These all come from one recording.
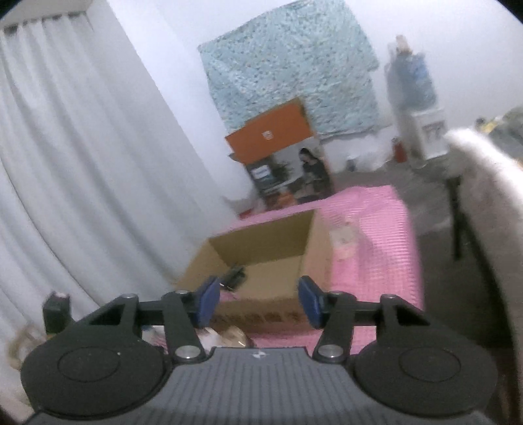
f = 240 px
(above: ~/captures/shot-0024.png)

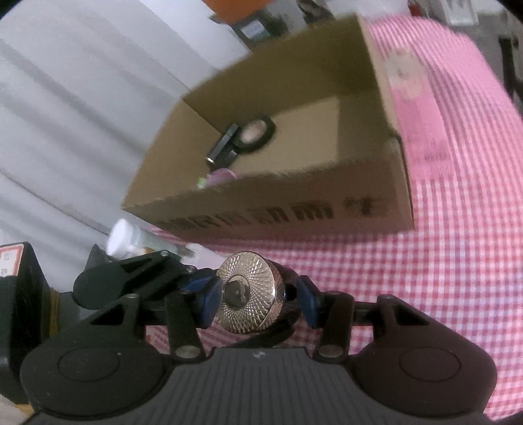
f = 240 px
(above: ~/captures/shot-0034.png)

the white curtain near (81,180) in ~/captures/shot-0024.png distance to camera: 113.9 cm
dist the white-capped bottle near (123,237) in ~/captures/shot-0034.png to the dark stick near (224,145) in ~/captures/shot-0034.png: 22.1 cm
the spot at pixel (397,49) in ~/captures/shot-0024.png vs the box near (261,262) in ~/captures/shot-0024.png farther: The spot at pixel (397,49) in ~/captures/shot-0024.png
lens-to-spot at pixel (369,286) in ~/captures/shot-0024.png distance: 37.1 cm
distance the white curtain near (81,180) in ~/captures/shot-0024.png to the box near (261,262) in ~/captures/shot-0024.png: 121.2 cm
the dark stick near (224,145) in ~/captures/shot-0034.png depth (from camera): 39.3 cm
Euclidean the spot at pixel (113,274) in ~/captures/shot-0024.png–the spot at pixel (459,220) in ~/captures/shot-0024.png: 167.5 cm
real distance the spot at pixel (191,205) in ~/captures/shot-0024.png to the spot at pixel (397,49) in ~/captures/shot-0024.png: 185.2 cm
